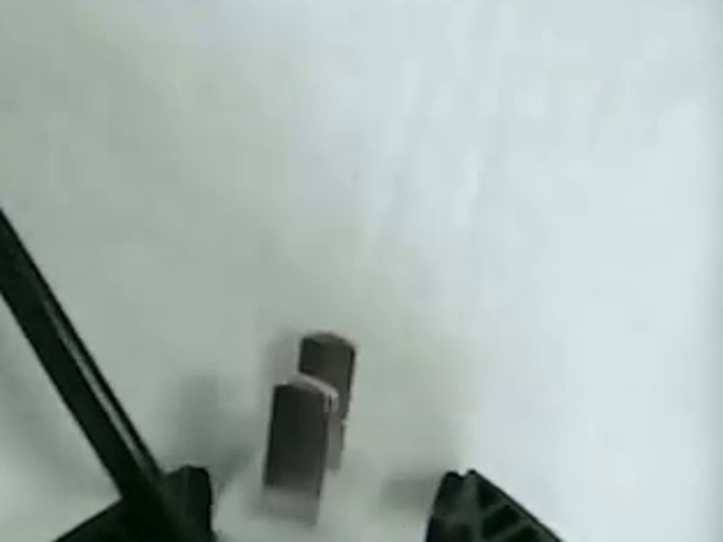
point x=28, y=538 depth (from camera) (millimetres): 129
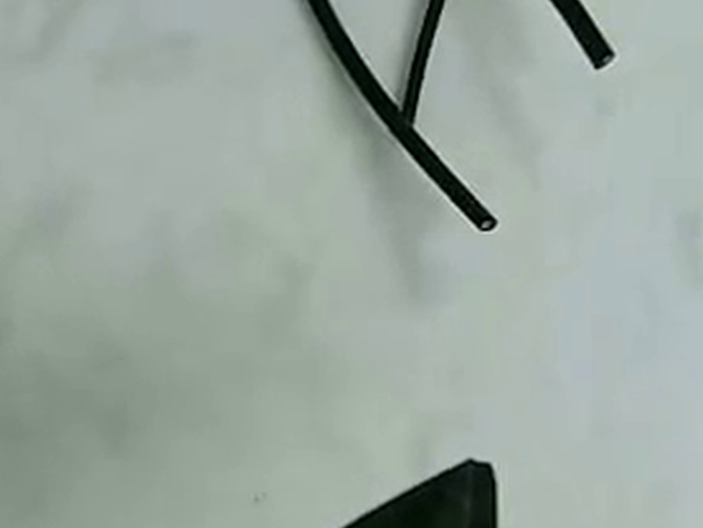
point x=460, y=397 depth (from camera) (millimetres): 251
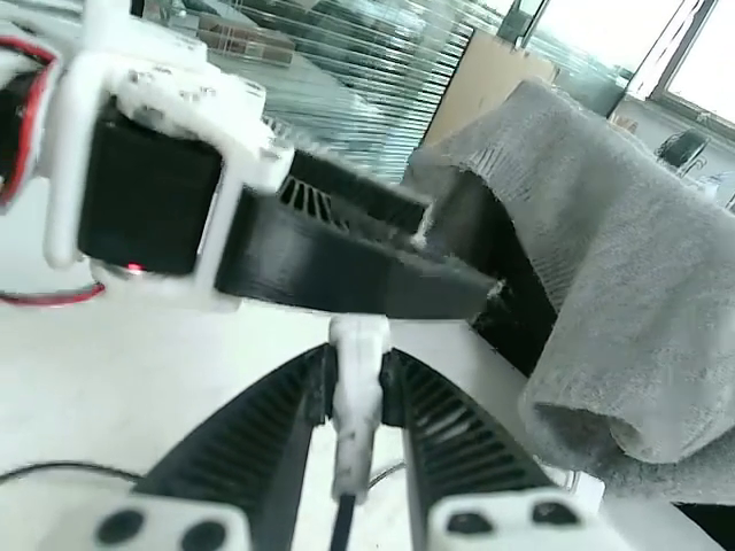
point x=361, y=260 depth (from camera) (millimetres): 144
